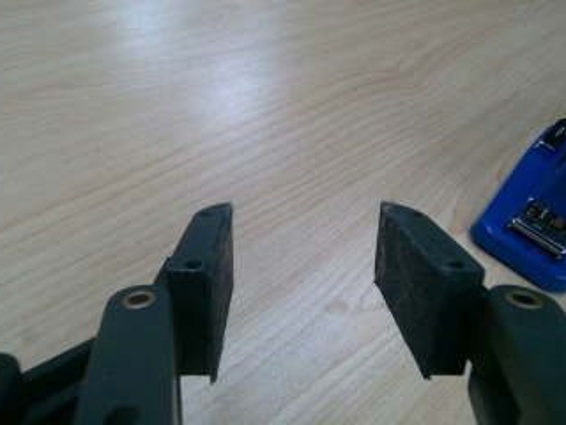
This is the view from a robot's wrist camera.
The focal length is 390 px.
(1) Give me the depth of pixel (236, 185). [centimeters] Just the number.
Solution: 20.9
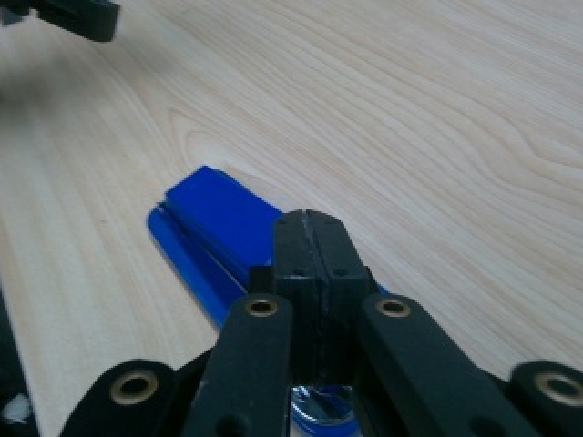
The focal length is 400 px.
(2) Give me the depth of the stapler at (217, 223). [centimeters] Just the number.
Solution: 17.3
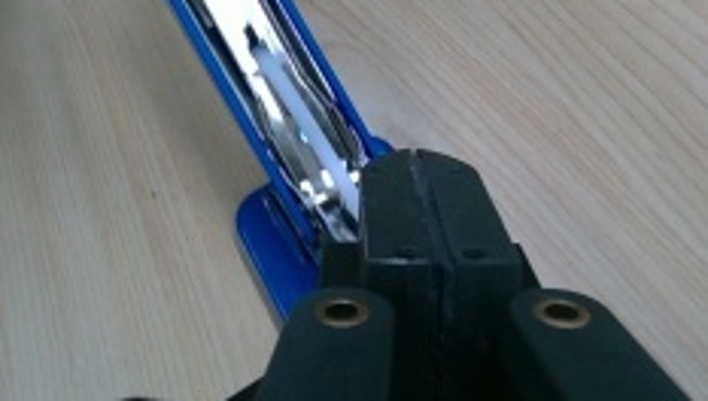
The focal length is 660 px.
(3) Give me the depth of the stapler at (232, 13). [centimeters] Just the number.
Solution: 14.8
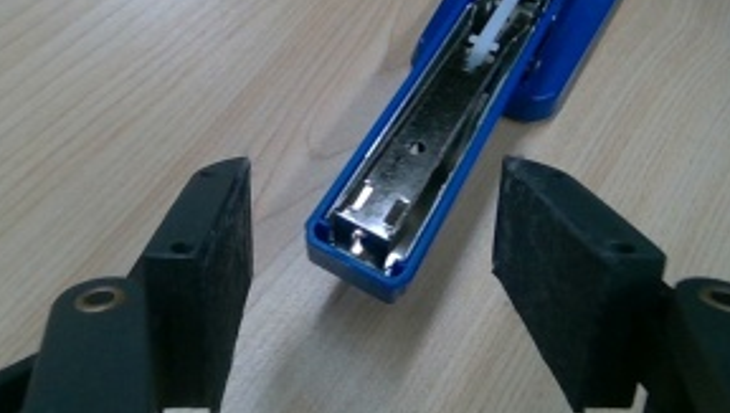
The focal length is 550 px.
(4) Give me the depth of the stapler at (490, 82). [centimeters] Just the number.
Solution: 14.4
